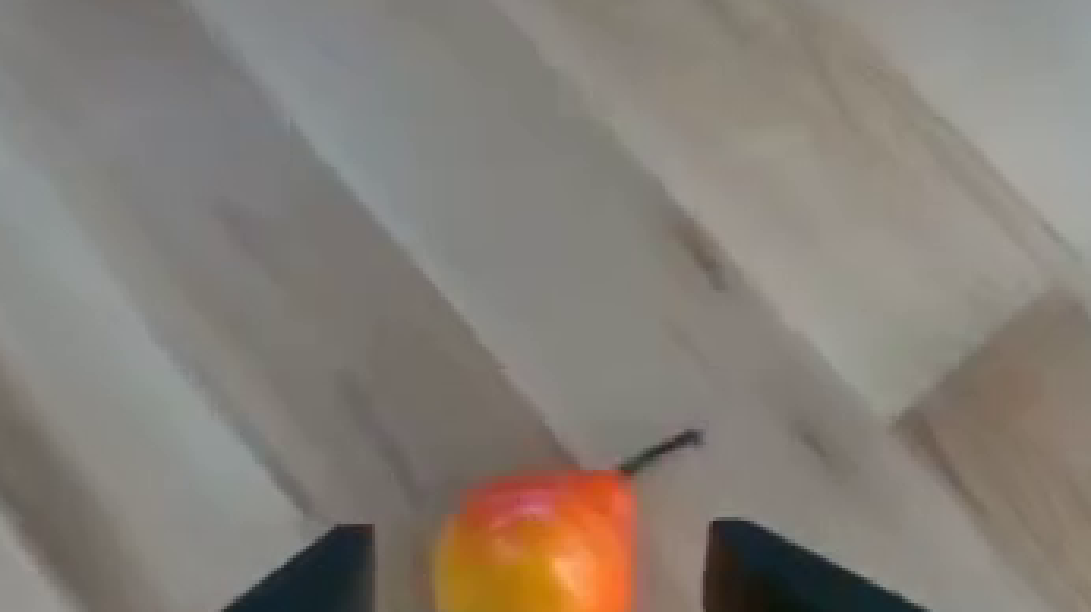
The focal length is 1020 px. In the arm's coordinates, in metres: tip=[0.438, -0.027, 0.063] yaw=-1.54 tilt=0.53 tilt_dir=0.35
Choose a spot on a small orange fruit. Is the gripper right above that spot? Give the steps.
Small orange fruit: pixel (537, 544)
Going straight down, the gripper lands at: (587, 549)
Error right in the picture ≈ -0.008 m
Error up in the picture ≈ 0.000 m
Picture right, in the arm's axes = (cos(yaw), sin(yaw)) = (cos(-1.54), sin(-1.54)) = (0.031, -1.000)
Picture up, in the arm's axes = (-sin(yaw), cos(yaw)) = (1.000, 0.031)
Move = error right × picture right + error up × picture up = -0.008 × (0.031, -1.000) + 0.000 × (1.000, 0.031) = (0.000, 0.008) m
Target = tip + move = (0.438, -0.027) + (0.000, 0.008) = (0.438, -0.019) m
Distance to move = √(0.000² + 0.008²) = 0.008 m
Lined up (within 0.02 m)? 0.008 < 0.02, so yes
